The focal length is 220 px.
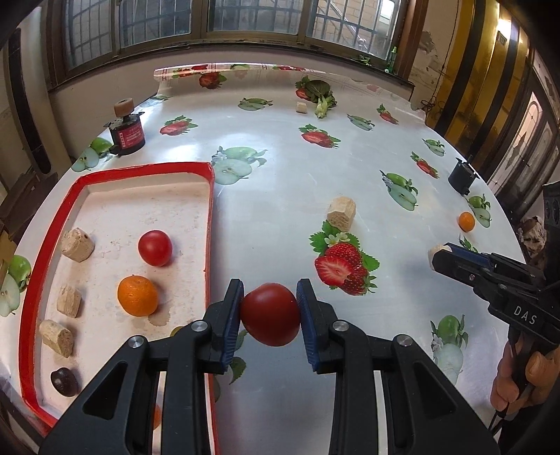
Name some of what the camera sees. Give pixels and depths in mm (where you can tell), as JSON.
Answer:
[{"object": "round red tomato", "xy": [270, 314], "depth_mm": 98}, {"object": "red-rimmed white tray", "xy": [206, 222]}]

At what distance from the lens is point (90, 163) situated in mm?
259

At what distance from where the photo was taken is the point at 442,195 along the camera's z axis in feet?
1.06

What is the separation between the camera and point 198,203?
235 millimetres

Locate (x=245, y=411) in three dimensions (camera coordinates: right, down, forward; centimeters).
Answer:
(-1.8, 13.6, 11.8)

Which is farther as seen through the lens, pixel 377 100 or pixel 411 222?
pixel 377 100

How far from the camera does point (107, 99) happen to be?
1.03 m

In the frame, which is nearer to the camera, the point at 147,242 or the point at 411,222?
the point at 147,242

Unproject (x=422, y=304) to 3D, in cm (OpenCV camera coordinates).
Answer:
(17.1, 8.3, 18.5)

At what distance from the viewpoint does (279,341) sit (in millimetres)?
102

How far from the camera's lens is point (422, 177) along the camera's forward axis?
0.34 metres

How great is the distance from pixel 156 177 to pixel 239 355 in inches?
8.79

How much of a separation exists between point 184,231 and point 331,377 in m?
0.19

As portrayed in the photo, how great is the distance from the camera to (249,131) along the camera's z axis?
354 millimetres

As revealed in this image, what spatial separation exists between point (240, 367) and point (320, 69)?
55.57 inches

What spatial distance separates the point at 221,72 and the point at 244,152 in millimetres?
355

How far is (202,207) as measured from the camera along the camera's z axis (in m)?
0.23

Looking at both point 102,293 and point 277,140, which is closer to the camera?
point 102,293
